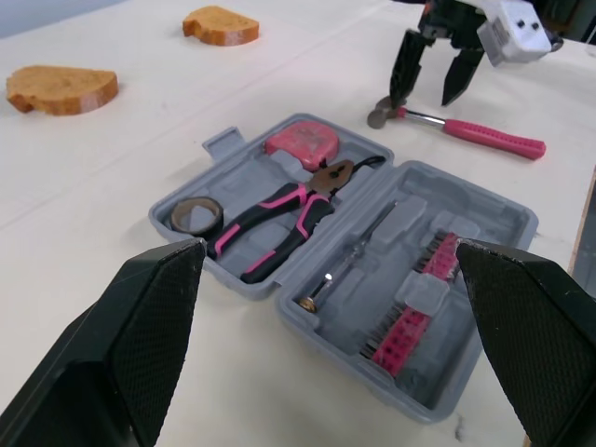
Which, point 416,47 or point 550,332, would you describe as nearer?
point 550,332

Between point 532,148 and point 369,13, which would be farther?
point 369,13

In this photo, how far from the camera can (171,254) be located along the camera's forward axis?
3.16 inches

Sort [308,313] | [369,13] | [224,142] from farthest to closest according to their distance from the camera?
[369,13] > [224,142] > [308,313]

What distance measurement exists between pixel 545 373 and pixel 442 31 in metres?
0.346

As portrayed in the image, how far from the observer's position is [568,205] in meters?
0.333

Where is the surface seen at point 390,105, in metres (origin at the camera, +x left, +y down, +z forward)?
(-0.099, -0.135, 0.418)

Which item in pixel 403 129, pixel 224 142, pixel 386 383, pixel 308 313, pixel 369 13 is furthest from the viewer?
pixel 369 13

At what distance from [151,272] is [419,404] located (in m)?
0.177

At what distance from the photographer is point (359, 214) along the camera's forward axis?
29.3 centimetres

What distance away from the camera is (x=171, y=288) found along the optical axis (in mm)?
77

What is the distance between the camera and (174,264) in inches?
3.11

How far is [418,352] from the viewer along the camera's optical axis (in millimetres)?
226

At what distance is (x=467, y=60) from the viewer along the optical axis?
14.43 inches

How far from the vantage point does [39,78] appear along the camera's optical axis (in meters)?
0.434

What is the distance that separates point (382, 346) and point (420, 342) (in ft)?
0.090

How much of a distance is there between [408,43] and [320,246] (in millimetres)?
233

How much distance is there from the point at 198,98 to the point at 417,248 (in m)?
0.325

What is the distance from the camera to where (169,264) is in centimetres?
7.6

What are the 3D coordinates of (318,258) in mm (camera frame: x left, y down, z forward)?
(-11, 25, 263)

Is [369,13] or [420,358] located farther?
[369,13]

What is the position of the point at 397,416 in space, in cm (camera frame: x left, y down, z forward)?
(-5.3, 11.0, 20.6)

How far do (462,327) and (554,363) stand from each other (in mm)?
190
